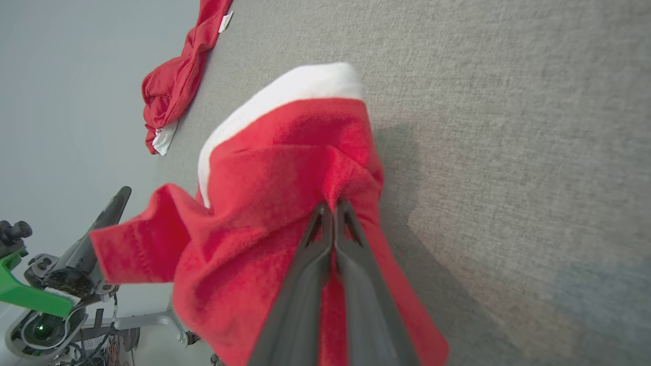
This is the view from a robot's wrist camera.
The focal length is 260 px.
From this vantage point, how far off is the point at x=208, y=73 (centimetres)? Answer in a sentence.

From the lens, the point at x=208, y=73 is about 37.3 centimetres away.

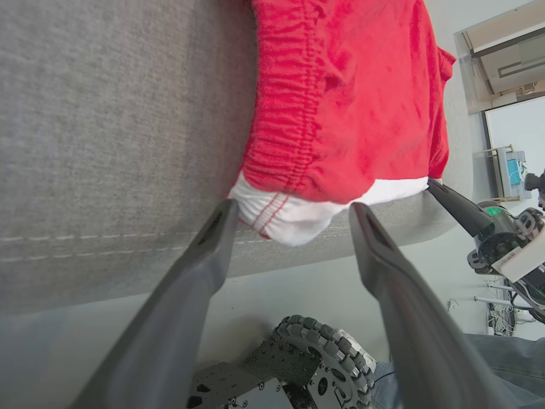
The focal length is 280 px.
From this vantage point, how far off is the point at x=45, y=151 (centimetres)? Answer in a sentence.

From the lens, the point at x=45, y=151 is about 7.4 centimetres away.

